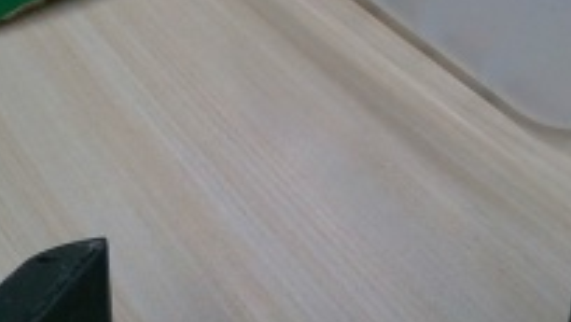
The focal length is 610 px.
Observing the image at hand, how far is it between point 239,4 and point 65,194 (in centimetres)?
8.8

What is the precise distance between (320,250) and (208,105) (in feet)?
0.194

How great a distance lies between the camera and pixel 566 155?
0.172m

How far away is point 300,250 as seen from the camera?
0.510ft

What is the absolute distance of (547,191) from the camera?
16.5 cm

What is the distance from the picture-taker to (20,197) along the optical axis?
0.168m

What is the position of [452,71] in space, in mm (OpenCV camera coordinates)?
(51, -27, 191)

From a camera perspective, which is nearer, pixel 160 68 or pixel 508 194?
pixel 508 194

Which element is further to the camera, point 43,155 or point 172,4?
point 172,4

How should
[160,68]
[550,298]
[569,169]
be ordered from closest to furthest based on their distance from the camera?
[550,298], [569,169], [160,68]

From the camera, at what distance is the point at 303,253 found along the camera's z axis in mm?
155

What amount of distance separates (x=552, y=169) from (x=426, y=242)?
0.142 ft

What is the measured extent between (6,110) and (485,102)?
144 millimetres

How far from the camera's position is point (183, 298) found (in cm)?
14.9

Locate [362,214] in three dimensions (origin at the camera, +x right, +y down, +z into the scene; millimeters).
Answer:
(20, 14, 161)

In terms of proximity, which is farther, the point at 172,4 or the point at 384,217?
the point at 172,4

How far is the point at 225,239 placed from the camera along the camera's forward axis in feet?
0.519

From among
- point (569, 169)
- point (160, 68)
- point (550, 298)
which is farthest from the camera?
point (160, 68)

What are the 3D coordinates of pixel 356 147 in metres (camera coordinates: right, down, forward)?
(0.020, -0.004, 0.175)

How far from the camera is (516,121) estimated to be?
0.588 ft

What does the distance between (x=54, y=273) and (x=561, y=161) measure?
141mm

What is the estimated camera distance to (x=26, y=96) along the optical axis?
0.190 metres

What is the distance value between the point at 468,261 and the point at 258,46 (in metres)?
0.095
